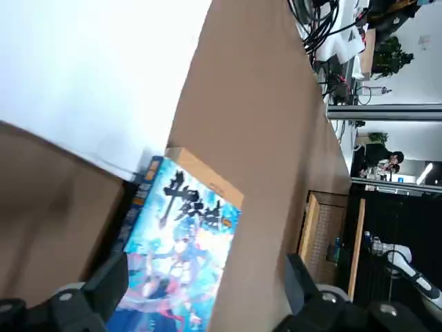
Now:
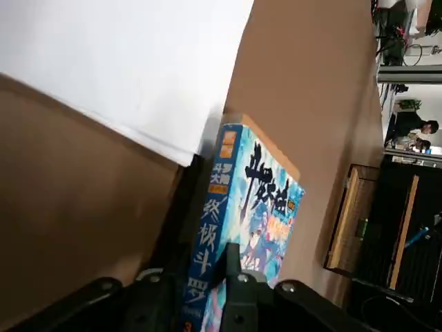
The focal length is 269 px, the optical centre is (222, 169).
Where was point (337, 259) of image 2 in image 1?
hidden
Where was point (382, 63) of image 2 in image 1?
[330, 103]
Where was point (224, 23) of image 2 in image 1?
[164, 86]
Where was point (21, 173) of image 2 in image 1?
[20, 184]
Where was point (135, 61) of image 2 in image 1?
[98, 115]
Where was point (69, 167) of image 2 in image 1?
[51, 182]
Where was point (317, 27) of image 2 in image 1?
[253, 80]
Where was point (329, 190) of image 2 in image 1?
[285, 213]
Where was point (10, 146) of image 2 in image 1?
[15, 168]
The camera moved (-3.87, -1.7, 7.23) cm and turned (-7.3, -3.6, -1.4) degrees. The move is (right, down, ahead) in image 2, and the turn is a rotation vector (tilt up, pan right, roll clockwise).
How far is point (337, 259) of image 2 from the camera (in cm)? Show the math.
In image 1: hidden, so can't triangulate
Depth ≈ 77.7 cm
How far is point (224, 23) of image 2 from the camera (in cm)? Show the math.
In image 1: (164, 86)
Lens distortion: small
Without the rotation = (164, 86) rotated by (7.3, 3.6, 1.4) degrees = (182, 47)
Parallax in x = 182 − 224 = -42 px
Pixels from centre = 182 − 222 = -40 px
Depth = (focal length × move right − pixels from centre × move ahead) / parallax = (269 × (-3.87) − (-40) × 7.23) / (-42) = (-1041.03 − (-289.2)) / (-42) = -751.83 / (-42) = 17.9 cm
